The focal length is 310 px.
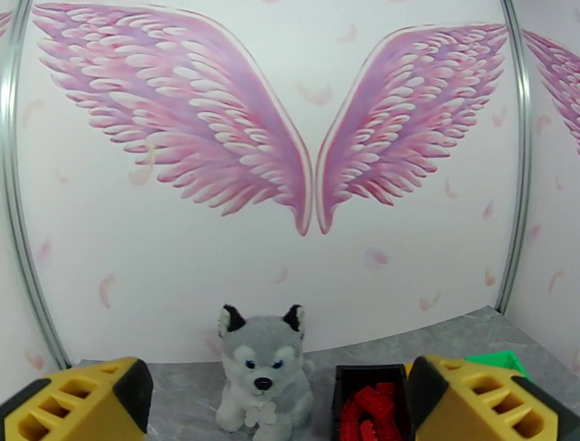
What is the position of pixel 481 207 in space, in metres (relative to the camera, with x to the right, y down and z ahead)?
(0.485, -0.049, 0.612)

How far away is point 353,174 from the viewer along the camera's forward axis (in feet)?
1.778

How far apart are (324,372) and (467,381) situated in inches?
21.52

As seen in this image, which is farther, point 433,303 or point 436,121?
point 433,303

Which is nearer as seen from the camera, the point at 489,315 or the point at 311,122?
the point at 311,122

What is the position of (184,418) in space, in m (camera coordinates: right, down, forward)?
(-0.170, 0.334, 0.432)

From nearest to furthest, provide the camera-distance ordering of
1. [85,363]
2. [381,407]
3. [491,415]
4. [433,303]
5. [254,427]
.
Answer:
[491,415], [381,407], [254,427], [85,363], [433,303]

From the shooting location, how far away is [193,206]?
0.508 metres

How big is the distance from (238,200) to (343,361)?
0.389m

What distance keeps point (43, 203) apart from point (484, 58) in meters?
1.030

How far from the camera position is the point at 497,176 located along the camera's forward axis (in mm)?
601

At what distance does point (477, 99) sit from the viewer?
0.541 m

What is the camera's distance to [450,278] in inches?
25.40

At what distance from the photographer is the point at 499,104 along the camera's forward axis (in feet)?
1.817

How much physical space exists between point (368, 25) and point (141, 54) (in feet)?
1.379

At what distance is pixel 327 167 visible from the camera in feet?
1.739

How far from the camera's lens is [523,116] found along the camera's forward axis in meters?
0.559
